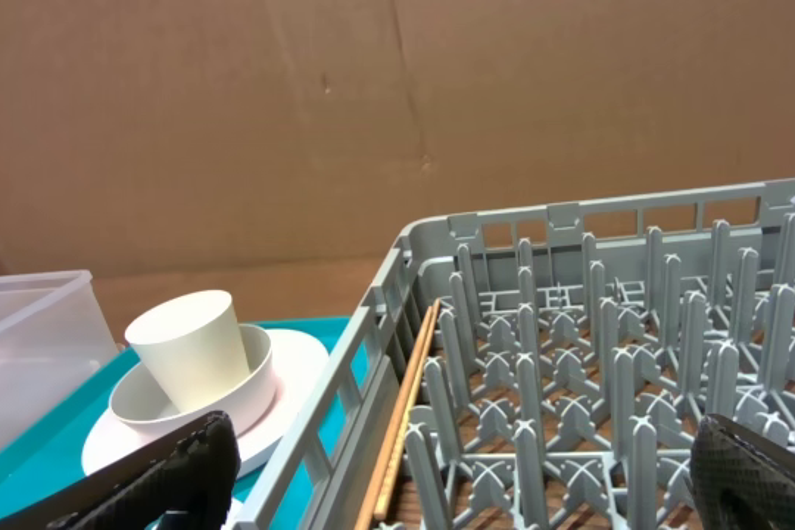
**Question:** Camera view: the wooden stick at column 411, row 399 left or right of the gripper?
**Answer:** Left.

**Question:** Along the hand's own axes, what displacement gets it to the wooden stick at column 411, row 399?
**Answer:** Left by 1.5 inches, down by 6.4 inches, forward by 8.0 inches.

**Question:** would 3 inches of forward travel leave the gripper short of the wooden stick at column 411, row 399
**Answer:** Yes.

